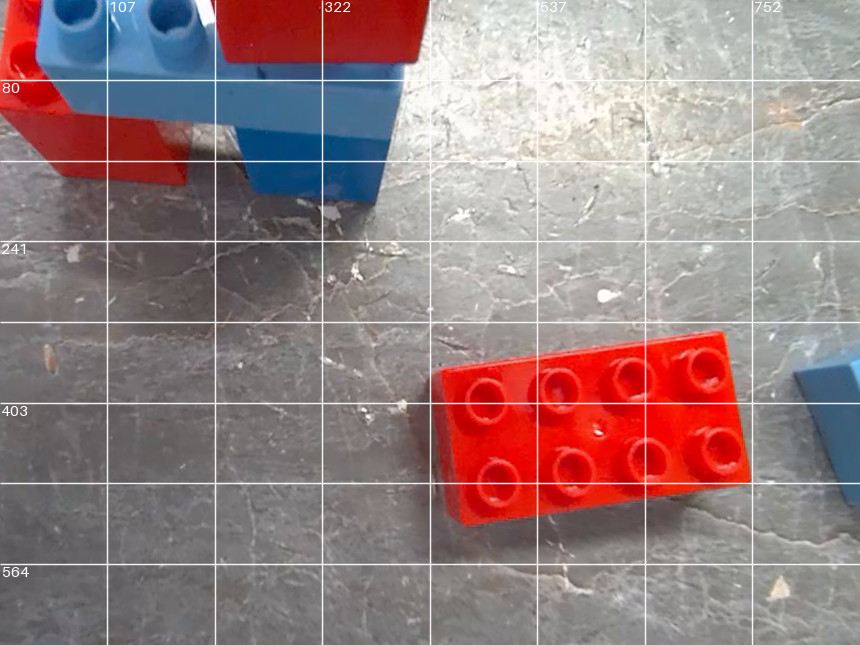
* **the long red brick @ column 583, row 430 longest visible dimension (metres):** 0.066
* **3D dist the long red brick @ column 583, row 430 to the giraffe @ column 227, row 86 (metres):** 0.100
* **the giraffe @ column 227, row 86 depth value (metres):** 0.127
